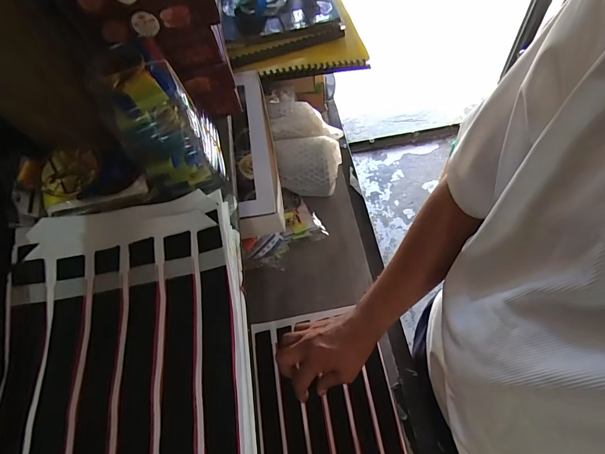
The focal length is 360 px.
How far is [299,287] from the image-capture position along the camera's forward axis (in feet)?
2.157

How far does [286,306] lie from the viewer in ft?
2.096

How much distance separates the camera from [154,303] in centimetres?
35.6

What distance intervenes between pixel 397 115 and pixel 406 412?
157.0 centimetres

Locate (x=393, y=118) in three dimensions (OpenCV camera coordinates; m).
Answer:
(0.471, -0.559, 1.808)

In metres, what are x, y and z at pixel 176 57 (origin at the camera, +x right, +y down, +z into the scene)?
(-0.135, -0.182, 0.400)

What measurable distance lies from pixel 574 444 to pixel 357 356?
0.933 feet

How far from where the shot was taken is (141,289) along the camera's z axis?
358 millimetres

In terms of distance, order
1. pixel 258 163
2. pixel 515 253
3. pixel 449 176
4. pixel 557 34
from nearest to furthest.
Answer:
pixel 557 34 → pixel 515 253 → pixel 449 176 → pixel 258 163

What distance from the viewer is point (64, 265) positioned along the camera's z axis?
0.375 meters

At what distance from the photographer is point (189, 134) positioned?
365 mm

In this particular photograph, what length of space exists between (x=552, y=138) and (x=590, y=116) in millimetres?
28

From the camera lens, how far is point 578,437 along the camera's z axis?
0.779 feet

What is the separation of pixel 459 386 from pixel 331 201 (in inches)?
17.54

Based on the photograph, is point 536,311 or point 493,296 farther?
point 493,296

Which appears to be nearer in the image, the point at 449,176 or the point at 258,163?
the point at 449,176

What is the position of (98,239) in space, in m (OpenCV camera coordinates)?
(-0.205, 0.012, 0.383)

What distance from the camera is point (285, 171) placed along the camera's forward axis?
67.4cm

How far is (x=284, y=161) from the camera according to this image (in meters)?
0.676

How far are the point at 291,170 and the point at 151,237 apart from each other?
0.343 metres

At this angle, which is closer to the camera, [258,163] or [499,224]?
[499,224]

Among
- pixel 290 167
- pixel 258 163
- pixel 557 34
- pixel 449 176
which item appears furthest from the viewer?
pixel 290 167

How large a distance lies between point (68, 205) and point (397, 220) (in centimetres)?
134.9
